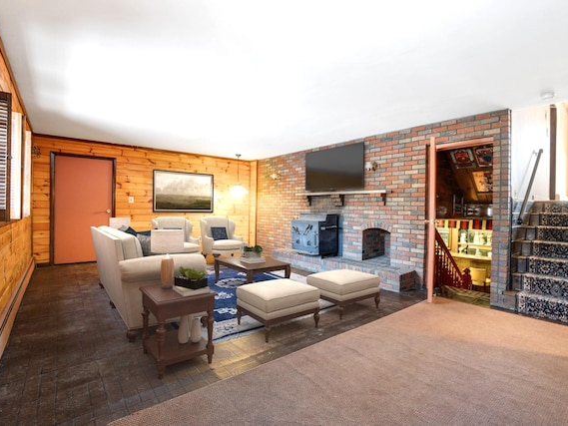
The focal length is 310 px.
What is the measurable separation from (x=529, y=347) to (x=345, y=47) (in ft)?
9.53

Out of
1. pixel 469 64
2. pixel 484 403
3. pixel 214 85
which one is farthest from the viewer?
pixel 214 85

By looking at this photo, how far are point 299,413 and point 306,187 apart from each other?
16.4ft

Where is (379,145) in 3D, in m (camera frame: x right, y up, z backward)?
(1.60, 1.13, -5.13)

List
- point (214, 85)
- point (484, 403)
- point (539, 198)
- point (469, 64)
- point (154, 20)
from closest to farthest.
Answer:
point (484, 403) < point (154, 20) < point (469, 64) < point (214, 85) < point (539, 198)

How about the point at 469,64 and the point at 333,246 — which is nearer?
the point at 469,64

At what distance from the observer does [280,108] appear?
397cm

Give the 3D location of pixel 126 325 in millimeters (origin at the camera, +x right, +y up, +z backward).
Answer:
(-1422, -1021, -2905)

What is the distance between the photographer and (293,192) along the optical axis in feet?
22.6

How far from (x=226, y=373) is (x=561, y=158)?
735 centimetres

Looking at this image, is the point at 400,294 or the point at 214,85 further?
the point at 400,294

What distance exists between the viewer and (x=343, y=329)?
2.94 m

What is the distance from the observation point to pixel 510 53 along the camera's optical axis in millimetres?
2418

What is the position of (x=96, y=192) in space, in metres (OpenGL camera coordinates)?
(-3.64, 0.41, -6.27)

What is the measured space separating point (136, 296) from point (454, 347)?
2.70m

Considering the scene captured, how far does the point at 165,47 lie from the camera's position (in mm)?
2537

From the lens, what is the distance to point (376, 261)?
520cm

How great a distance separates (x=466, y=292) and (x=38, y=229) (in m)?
7.17

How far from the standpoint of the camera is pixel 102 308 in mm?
3520

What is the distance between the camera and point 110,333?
2843 mm

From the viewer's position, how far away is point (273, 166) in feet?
24.8

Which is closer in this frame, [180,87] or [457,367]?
[457,367]

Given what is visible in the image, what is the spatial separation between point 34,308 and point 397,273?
4.35 metres
